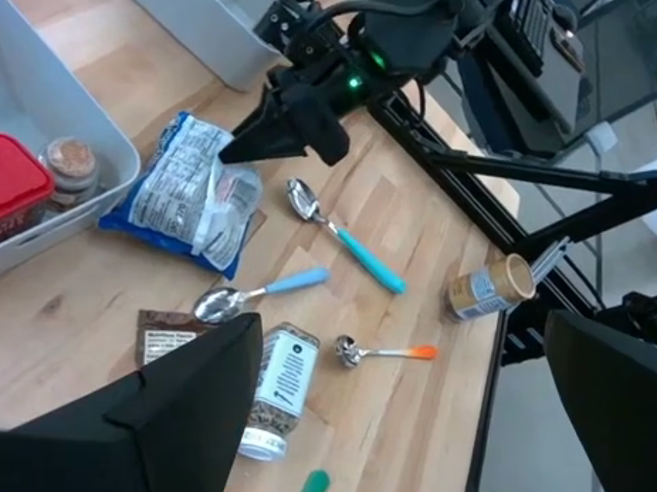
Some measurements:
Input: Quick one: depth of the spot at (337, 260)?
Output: The camera is 0.533 metres from the spot at (337, 260).
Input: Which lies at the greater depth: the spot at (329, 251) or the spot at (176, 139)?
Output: The spot at (329, 251), it's more distant.
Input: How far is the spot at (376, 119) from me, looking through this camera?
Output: The spot at (376, 119) sits about 0.692 metres away.
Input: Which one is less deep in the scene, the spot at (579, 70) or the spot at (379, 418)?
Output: The spot at (379, 418) is closer to the camera.
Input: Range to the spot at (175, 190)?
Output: Maybe 0.391 metres.
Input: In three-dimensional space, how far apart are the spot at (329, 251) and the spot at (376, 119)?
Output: roughly 0.263 metres
